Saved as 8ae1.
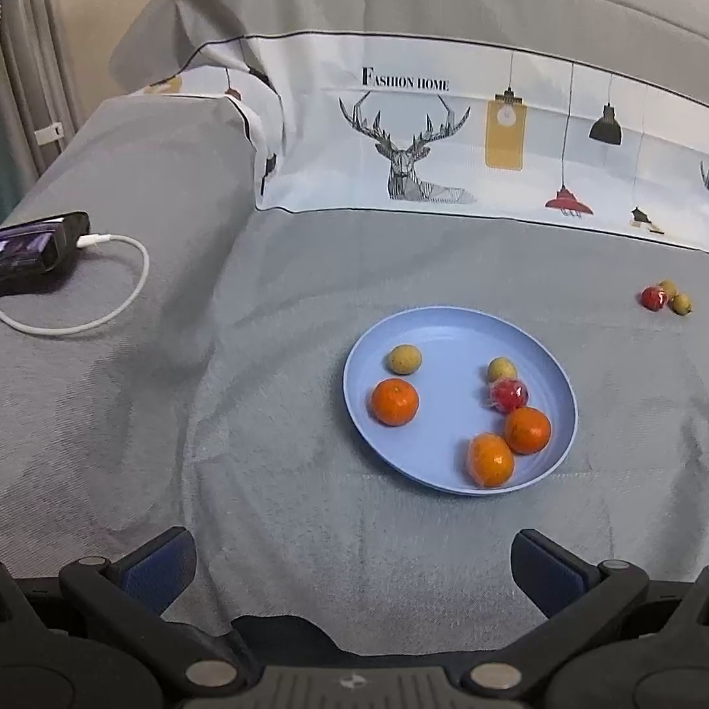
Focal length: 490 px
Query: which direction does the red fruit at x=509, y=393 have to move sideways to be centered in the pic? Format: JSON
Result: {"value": "left"}
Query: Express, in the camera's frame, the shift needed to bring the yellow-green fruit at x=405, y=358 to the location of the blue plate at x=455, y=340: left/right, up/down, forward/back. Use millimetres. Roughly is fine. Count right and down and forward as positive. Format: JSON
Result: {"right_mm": 51, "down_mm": -22, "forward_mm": 32}
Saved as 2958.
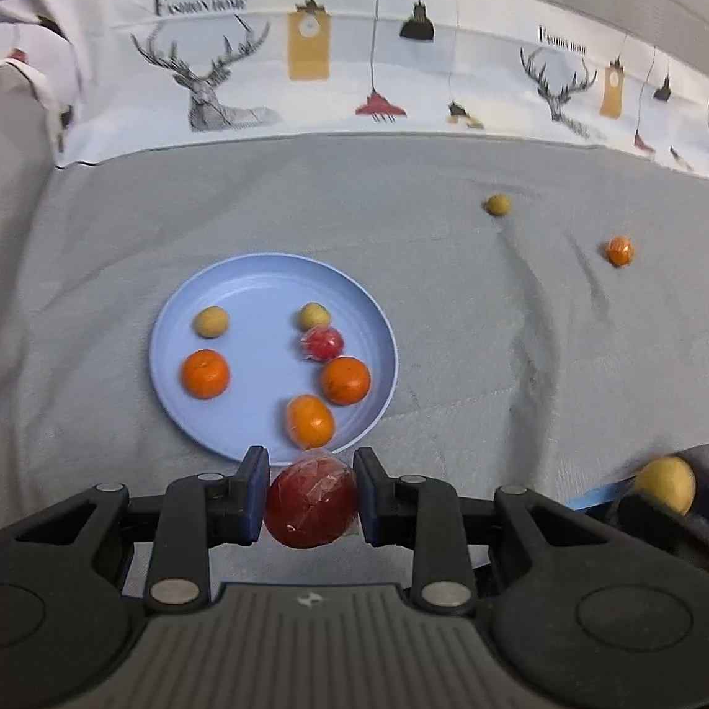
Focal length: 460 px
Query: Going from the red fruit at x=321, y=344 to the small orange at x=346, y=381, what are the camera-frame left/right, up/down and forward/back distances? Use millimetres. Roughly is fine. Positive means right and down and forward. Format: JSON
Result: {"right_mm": 18, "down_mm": 28, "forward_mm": -21}
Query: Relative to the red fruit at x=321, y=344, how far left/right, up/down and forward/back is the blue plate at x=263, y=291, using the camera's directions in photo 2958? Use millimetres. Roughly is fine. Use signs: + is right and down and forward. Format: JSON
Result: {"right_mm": -51, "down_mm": -47, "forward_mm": 39}
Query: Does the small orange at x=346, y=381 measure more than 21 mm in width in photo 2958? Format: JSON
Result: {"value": true}
